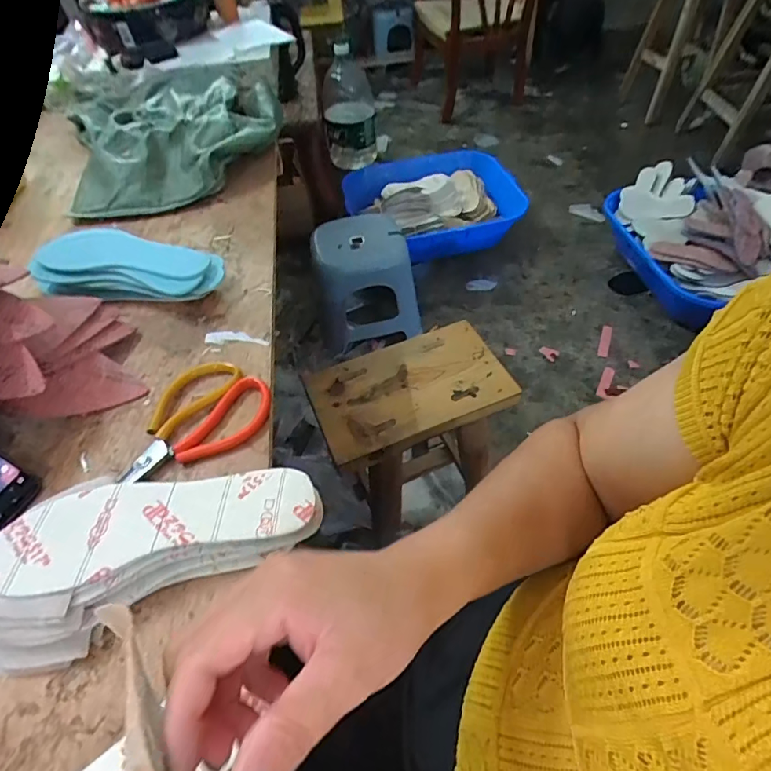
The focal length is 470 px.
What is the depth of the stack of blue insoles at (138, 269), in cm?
56.7
